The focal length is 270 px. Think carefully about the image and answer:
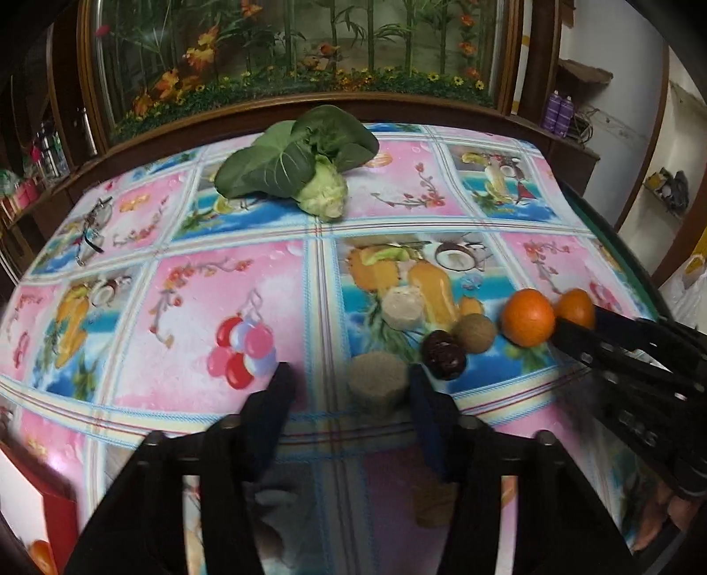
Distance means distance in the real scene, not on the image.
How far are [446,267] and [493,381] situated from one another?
8.1 centimetres

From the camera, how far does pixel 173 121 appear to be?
2.293ft

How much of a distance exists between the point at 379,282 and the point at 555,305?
0.108m

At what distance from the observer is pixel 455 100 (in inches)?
31.14

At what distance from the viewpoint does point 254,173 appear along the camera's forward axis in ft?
0.628

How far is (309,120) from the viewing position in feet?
0.574

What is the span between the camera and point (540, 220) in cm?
22.2

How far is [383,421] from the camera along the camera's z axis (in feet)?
0.353

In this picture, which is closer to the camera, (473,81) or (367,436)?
(367,436)

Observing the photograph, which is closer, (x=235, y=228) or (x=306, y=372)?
(x=306, y=372)

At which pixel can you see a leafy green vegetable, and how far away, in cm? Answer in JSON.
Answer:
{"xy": [304, 163], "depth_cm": 17.4}

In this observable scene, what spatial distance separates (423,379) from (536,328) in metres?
0.068

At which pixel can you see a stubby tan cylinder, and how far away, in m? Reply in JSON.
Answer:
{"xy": [377, 382], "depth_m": 0.106}

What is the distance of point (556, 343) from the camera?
0.386 ft

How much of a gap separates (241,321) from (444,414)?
112mm

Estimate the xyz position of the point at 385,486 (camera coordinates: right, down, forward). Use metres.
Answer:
(0.014, 0.074, 0.089)

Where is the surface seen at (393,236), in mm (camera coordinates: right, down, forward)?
(31, -45, 189)

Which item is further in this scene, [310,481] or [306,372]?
[306,372]

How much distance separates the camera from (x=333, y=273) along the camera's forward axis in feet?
0.540

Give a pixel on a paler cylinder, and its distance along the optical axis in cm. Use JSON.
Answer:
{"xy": [403, 307], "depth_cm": 13.3}
